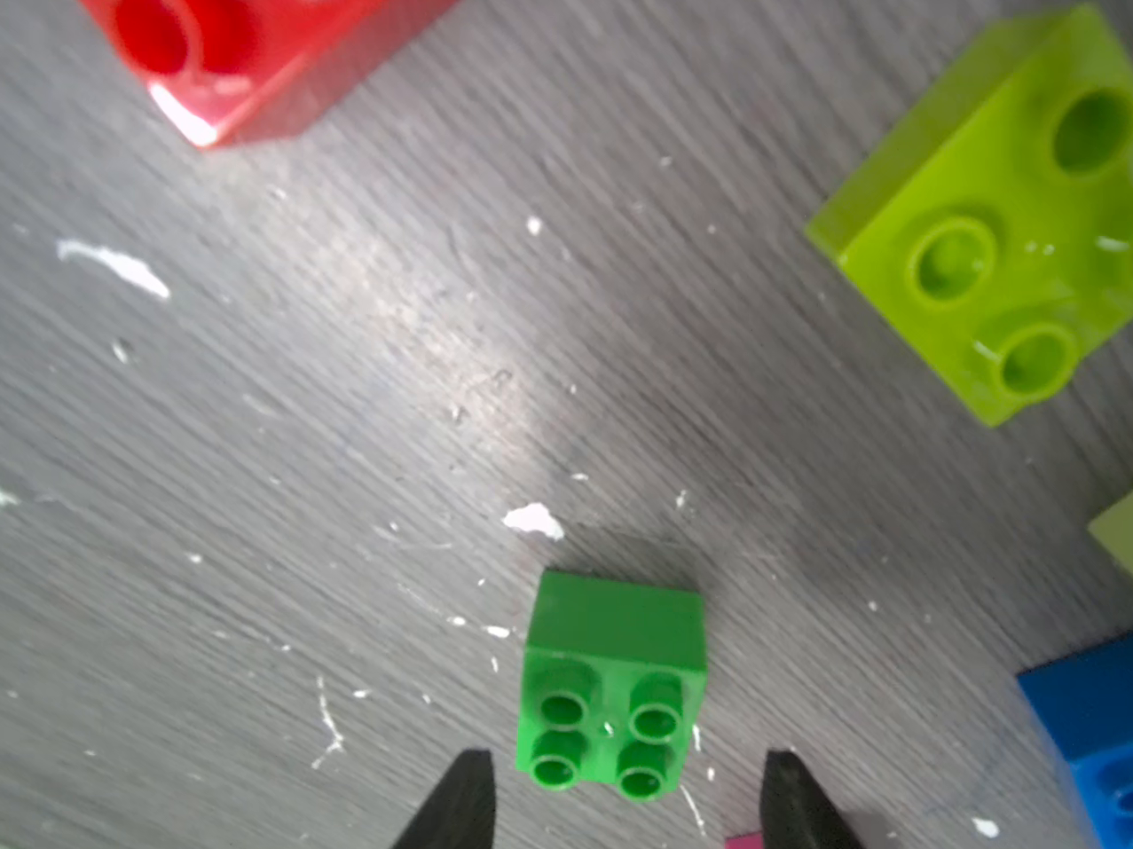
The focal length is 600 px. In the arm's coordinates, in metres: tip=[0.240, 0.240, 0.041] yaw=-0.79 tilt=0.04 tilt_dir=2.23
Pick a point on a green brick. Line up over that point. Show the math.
Green brick: at (612, 668)
Where the gripper would land: (650, 731)
Offset right in the image ≈ -0.007 m
Offset up in the image ≈ 0.010 m
Image right, in the arm's axes = (cos(yaw), sin(yaw)) = (cos(-0.79), sin(-0.79)) = (0.704, -0.710)
Image up, in the arm's axes = (-sin(yaw), cos(yaw)) = (0.710, 0.704)
Move = offset right × image right + offset up × image up = -0.007 × (0.704, -0.710) + 0.010 × (0.710, 0.704) = (0.002, 0.012) m
Target = tip + move = (0.240, 0.240) + (0.002, 0.012) = (0.242, 0.252) m
Length of the move = √(0.002² + 0.012²) = 0.012 m
Lined up before moving (within 0.02 m)? 0.012 < 0.02, so yes
